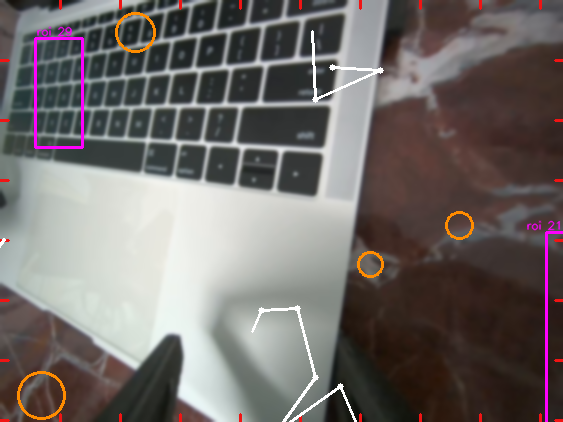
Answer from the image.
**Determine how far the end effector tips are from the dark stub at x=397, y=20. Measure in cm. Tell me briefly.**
Right now, the dark stub at x=397, y=20 is 12.8 cm from the gripper tips.

